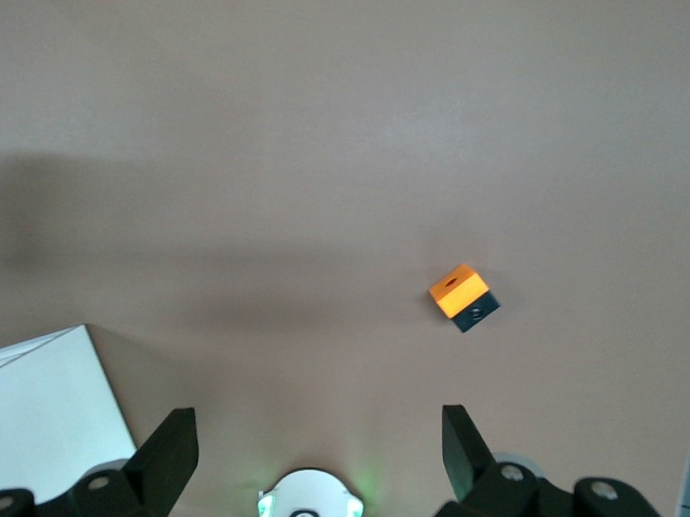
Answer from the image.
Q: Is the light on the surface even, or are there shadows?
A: The light is uneven, with soft shadows across the left side of the surface.
Q: is the camera less than 40 inches away from pixel (x=566, y=343)
A: Yes
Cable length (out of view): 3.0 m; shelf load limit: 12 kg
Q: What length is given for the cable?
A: 3.0 m
Q: Okay, the orange block near (x=464, y=298) versus pixel (x=426, y=433): which one's closer to the camera?
A: The orange block near (x=464, y=298)
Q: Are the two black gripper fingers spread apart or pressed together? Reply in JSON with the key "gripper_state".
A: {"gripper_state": "spread apart"}
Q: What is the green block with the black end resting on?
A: The block with the black end is orange, not green, and it's resting on a plain greyish-beige surface.
